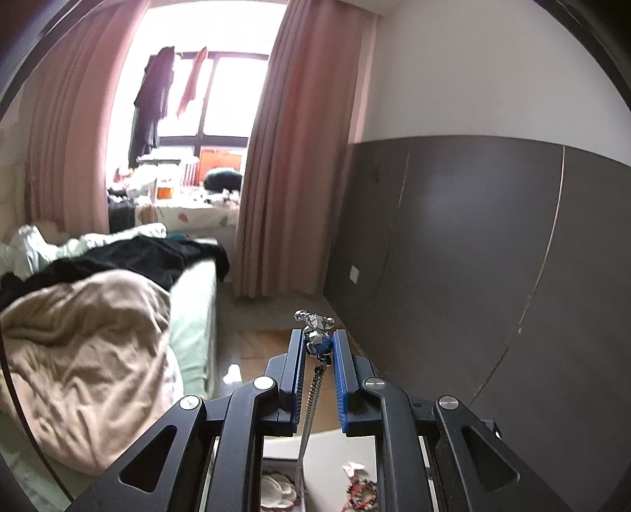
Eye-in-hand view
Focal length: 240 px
- For this photo, is the black box near column 276, row 480 or the table near column 331, row 448 closer to the camera?
- The black box.
- For this photo, is the silver pendant near column 316, row 326 or the spot at pixel column 267, row 227 closer to the camera?
- The silver pendant near column 316, row 326.
- For this photo, is the spot at pixel column 394, row 150 or the spot at pixel column 329, row 247 closer to the camera?
- The spot at pixel column 394, row 150.
- For this photo, is the spot at pixel column 327, row 105 or the spot at pixel column 203, row 110 closer to the camera?
- The spot at pixel column 327, row 105.
- For this photo, is the spot at pixel column 204, row 144 or the spot at pixel column 458, row 443 closer to the camera?
- The spot at pixel column 458, row 443.
